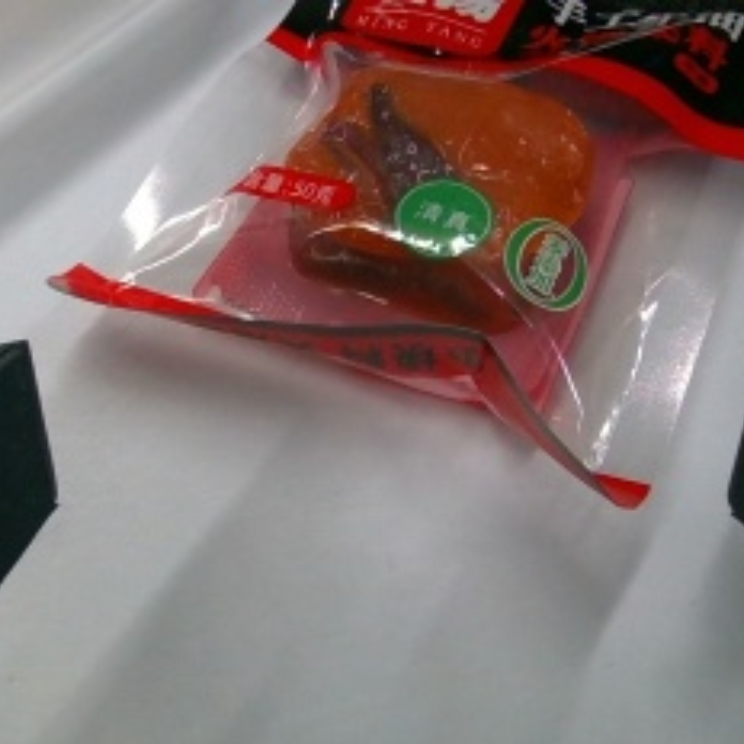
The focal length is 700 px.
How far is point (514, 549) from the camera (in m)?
0.117
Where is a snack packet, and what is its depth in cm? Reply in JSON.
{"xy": [434, 226], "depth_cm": 12.2}
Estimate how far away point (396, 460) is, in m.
0.127
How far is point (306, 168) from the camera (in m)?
0.133
